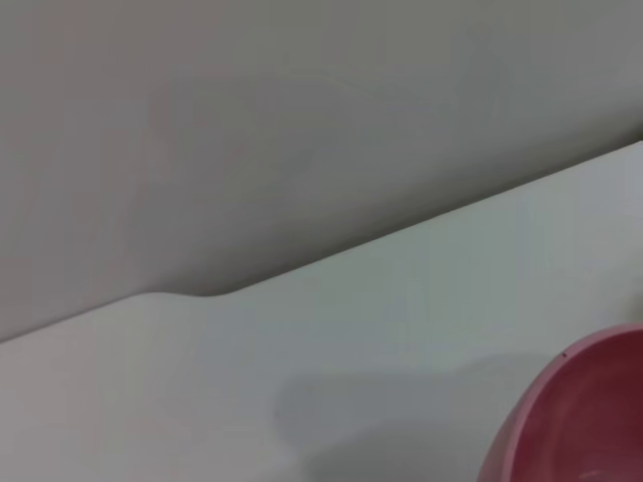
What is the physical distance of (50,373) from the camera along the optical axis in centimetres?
36.1

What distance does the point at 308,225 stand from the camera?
401 mm

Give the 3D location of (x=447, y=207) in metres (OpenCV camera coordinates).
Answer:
(0.097, -0.027, 0.450)

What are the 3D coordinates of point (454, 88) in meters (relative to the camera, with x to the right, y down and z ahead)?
(0.082, -0.091, 0.361)

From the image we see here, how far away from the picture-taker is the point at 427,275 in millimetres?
378

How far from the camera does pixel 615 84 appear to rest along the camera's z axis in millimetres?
426

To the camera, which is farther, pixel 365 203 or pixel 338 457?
pixel 365 203

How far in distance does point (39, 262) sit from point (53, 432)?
0.306ft

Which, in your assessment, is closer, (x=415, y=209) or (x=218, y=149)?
(x=218, y=149)

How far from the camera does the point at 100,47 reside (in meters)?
0.254

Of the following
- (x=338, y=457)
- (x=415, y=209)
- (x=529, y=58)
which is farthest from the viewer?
(x=415, y=209)

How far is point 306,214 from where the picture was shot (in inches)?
15.45

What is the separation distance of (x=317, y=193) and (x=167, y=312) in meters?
0.119

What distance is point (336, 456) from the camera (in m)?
0.314

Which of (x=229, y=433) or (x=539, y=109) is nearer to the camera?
(x=229, y=433)

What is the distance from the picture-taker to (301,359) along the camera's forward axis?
35.0 cm

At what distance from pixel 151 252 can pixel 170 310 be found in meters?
0.041

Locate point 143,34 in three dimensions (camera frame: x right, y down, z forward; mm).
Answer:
(-71, -87, 257)

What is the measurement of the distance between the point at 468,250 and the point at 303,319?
113 mm

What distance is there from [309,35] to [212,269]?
169mm

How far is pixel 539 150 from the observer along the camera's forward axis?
445 mm

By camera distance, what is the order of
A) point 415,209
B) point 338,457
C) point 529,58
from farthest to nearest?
point 415,209 → point 529,58 → point 338,457

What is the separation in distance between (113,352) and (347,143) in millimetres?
186
